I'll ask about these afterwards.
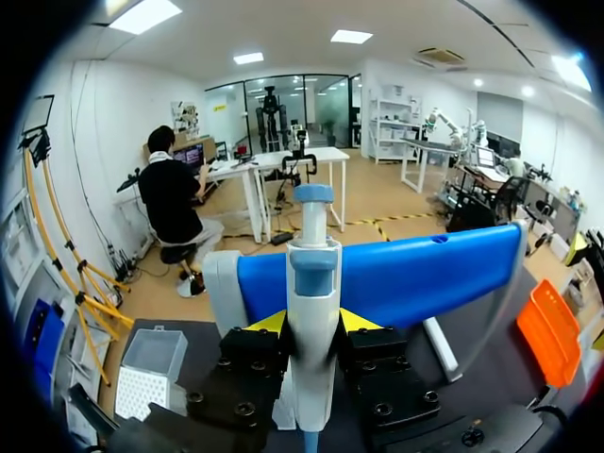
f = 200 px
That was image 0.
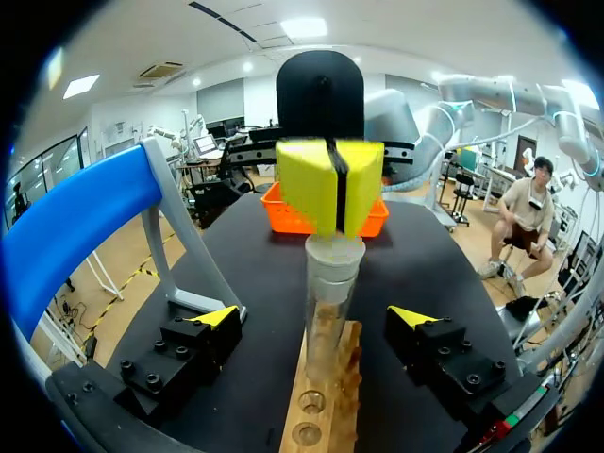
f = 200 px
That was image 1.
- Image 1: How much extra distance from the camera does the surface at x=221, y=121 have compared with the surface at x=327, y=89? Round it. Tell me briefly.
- Close to 4.6 m.
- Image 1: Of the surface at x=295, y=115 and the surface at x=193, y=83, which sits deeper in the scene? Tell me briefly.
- Looks like the surface at x=193, y=83.
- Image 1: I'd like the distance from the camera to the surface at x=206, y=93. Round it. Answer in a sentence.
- It's about 4.2 m away.
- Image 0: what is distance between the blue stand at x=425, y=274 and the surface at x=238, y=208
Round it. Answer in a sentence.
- My estimate is 2.6 m.
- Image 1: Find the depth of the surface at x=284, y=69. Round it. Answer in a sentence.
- Its depth is about 0.1 m.
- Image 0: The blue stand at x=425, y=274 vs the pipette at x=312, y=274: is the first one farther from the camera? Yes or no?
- Yes.
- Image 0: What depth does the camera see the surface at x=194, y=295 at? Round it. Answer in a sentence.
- It's about 1.4 m away.
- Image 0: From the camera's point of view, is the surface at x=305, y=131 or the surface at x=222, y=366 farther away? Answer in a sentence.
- The surface at x=305, y=131 is the farther one.
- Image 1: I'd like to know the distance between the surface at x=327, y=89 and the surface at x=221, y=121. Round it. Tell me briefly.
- About 6.2 m, straight-line.
